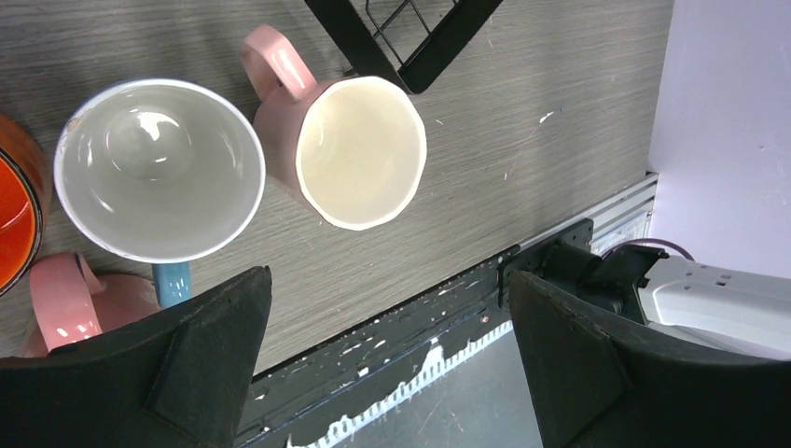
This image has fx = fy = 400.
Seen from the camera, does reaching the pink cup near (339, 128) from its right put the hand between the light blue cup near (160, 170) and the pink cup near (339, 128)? No
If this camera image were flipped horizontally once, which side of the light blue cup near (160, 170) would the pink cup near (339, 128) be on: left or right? Left
